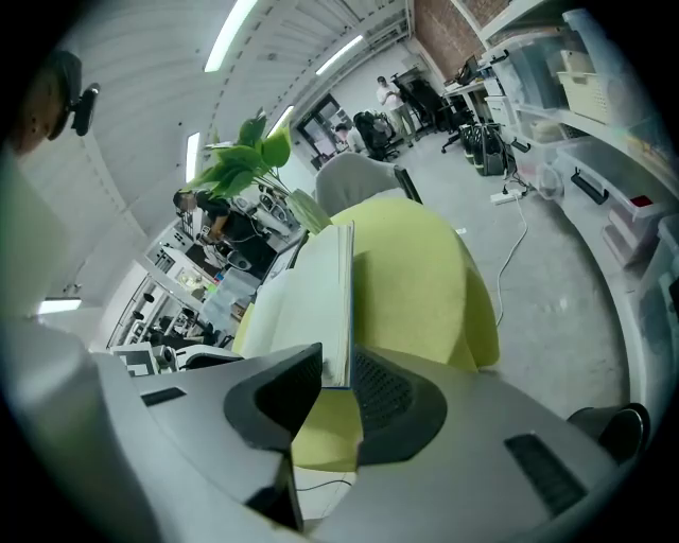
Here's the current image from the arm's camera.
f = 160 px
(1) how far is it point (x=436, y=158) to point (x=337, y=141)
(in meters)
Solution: 2.2 m
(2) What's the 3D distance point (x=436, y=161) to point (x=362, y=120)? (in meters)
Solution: 1.4 m
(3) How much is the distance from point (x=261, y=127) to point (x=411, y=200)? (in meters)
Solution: 0.3 m
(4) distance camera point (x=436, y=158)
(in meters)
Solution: 1.9 m
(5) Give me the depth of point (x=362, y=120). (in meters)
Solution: 2.0 m
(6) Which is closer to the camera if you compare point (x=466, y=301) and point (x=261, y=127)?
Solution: Point (x=466, y=301)
